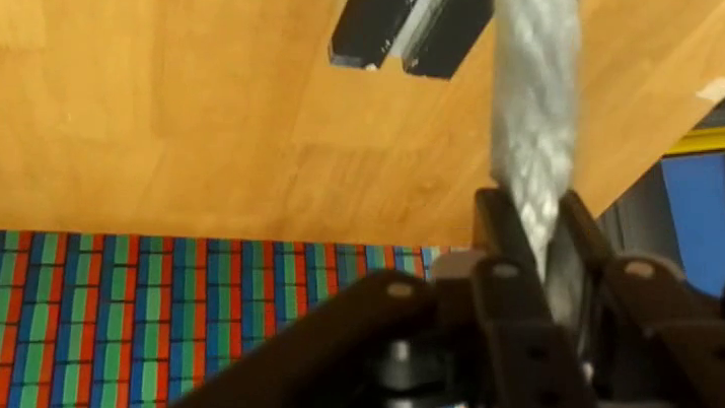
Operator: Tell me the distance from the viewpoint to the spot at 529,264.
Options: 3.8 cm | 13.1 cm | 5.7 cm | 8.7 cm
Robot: 13.1 cm
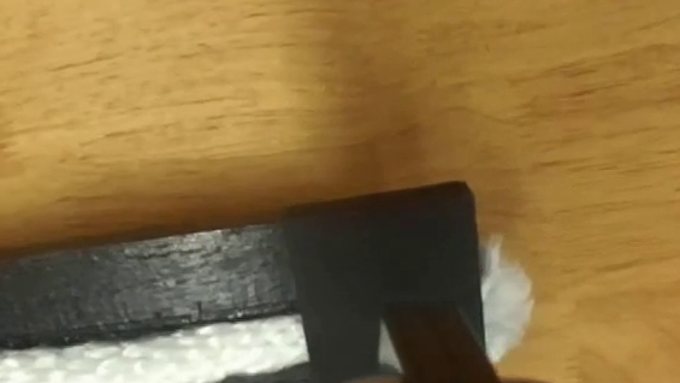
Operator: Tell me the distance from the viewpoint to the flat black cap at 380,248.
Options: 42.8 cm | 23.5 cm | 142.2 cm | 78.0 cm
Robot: 23.5 cm
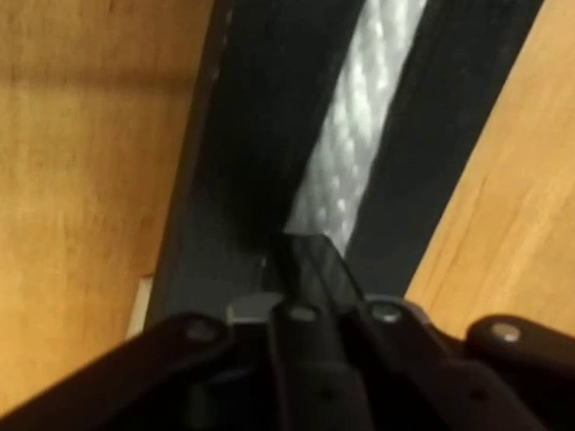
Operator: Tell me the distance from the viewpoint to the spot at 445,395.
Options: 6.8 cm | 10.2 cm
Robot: 10.2 cm
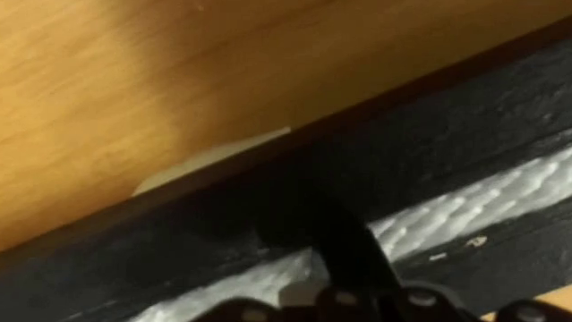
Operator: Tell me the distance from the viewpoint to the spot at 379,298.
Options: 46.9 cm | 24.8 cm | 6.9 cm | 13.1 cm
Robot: 13.1 cm
